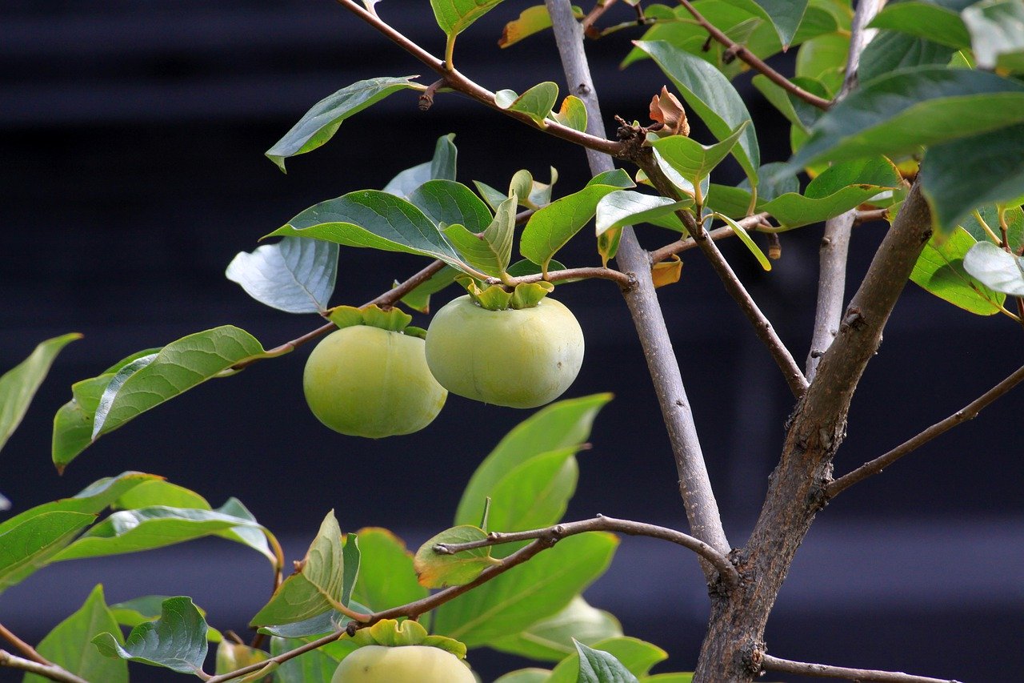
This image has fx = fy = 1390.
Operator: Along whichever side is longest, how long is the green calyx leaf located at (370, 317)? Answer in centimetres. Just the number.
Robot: 4.1
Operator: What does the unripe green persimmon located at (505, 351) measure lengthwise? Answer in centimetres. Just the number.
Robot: 6.6
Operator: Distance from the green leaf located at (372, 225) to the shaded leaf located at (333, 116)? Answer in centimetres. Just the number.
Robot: 4.7
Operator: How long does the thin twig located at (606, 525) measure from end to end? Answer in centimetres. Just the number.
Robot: 11.8
